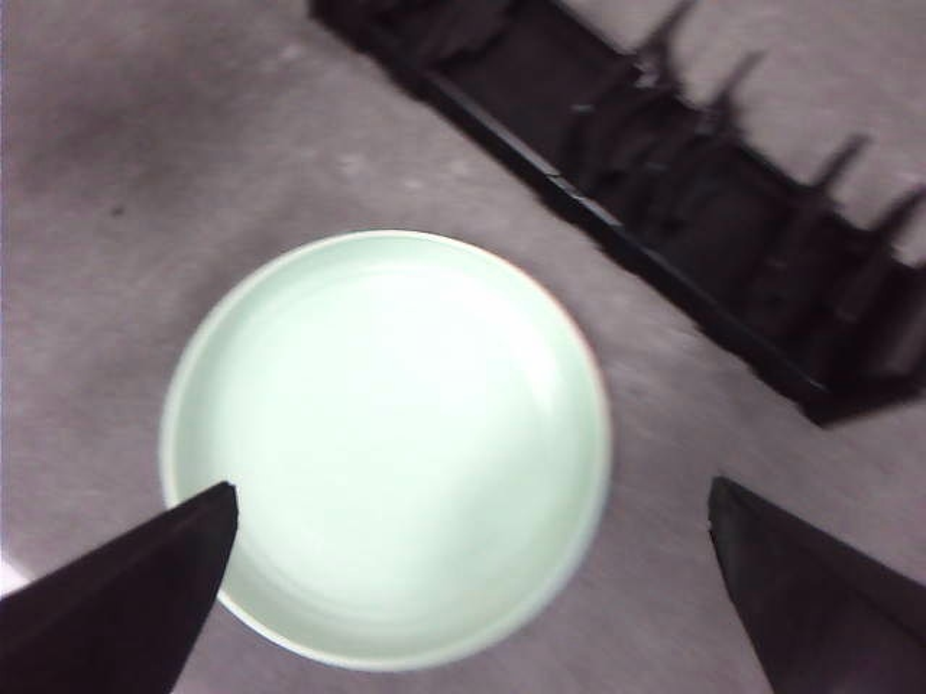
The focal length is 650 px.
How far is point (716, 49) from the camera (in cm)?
45.0
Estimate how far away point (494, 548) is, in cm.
32.0
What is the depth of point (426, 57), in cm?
38.1
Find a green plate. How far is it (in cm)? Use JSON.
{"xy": [384, 448], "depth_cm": 32.7}
